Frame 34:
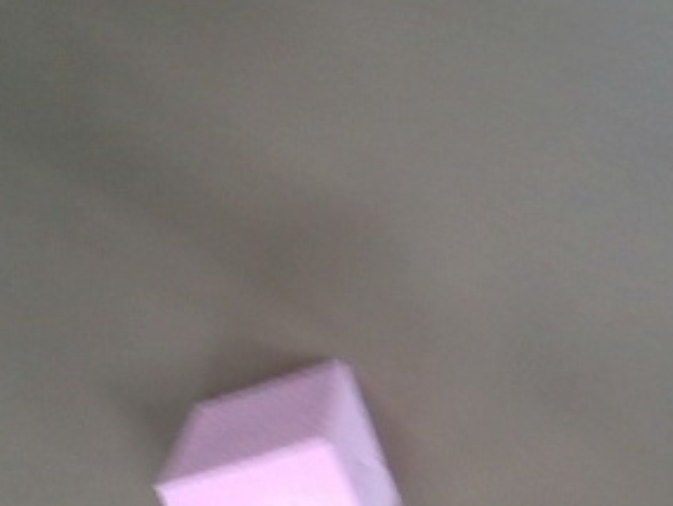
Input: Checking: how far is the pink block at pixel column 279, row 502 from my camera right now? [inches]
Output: 11 inches
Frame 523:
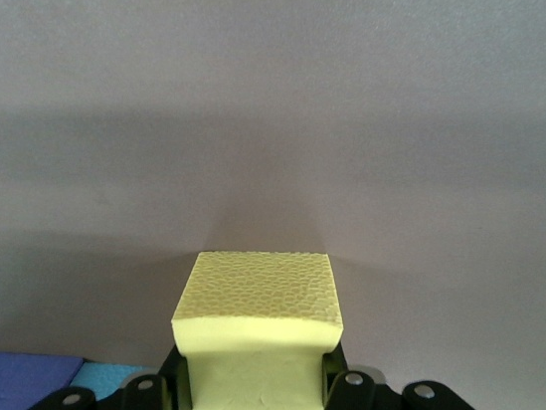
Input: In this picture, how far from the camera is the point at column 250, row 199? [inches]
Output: 7 inches
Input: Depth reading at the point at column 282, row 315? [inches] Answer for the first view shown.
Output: 13 inches
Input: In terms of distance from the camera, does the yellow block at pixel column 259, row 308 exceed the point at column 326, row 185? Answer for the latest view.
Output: no
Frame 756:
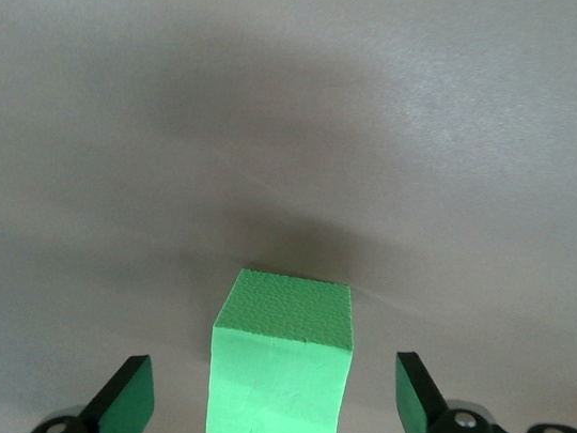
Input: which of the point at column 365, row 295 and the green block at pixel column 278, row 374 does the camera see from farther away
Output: the point at column 365, row 295
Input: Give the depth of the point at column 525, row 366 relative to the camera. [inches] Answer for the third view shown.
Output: 9 inches
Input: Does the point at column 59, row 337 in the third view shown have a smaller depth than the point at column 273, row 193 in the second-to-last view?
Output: no
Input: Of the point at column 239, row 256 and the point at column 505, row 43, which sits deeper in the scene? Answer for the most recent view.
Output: the point at column 239, row 256
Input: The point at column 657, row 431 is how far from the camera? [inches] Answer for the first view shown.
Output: 13 inches
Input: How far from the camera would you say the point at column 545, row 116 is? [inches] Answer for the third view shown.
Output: 7 inches
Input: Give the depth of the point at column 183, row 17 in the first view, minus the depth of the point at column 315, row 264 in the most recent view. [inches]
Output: 3 inches
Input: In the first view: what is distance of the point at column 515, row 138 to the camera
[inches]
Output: 12 inches
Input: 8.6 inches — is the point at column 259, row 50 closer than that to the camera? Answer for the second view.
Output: yes
